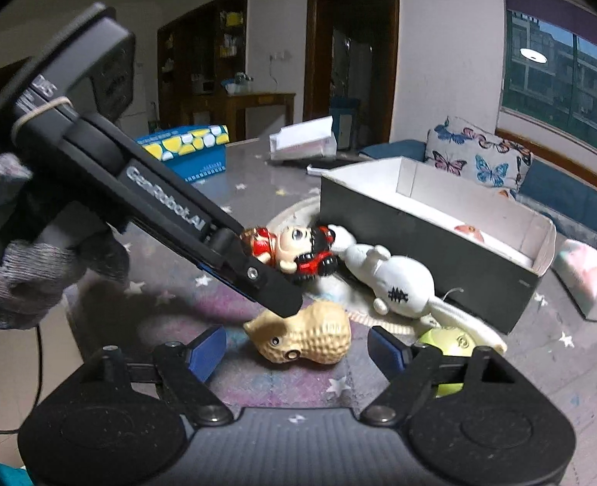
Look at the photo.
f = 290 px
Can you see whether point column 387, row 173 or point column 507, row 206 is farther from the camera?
I think point column 387, row 173.
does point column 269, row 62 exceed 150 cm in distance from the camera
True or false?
True
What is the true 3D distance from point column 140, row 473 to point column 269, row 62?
Somewhere around 308.4 cm.
